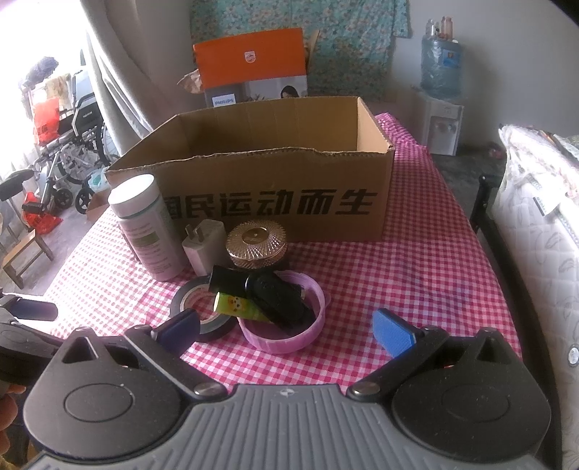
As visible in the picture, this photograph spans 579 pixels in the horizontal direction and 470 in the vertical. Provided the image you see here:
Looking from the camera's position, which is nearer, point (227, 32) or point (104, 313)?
point (104, 313)

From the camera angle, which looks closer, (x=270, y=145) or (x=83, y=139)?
(x=270, y=145)

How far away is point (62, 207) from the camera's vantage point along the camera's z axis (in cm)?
137.6

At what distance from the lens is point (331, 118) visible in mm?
380

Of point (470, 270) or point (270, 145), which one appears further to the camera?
point (270, 145)

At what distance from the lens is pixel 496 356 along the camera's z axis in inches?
2.48

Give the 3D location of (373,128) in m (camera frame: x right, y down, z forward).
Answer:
(0.094, -0.131, 0.268)

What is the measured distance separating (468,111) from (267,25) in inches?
54.40

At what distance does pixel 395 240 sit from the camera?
0.921 ft

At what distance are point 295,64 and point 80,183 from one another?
4.736ft

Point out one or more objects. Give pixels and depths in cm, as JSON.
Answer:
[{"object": "small green tube", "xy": [235, 306], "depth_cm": 19.3}, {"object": "purple lid", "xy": [289, 336], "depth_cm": 20.0}, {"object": "open cardboard box", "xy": [271, 203], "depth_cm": 25.6}]

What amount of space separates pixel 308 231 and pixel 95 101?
1730mm

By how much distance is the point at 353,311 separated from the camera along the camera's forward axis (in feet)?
0.731

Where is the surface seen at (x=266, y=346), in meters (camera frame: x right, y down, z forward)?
(-0.016, 0.074, 0.189)

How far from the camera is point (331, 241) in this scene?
0.286 meters

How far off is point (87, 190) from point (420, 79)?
7.040ft

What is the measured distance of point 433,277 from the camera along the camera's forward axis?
9.39 inches

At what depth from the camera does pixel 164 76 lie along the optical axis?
1.104 m
